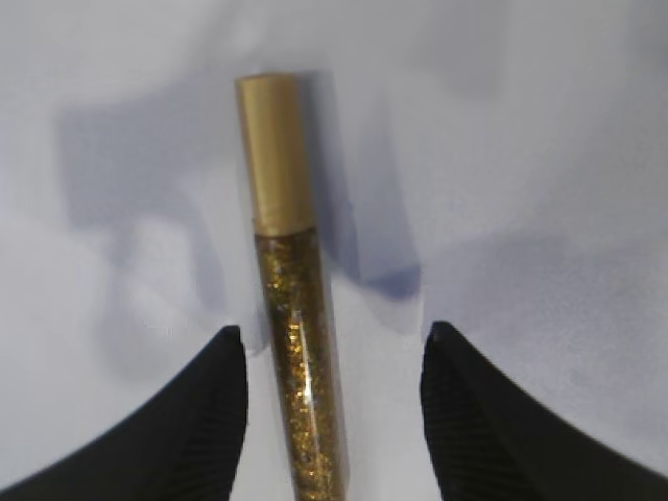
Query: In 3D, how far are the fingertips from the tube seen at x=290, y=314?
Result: roughly 1.3cm
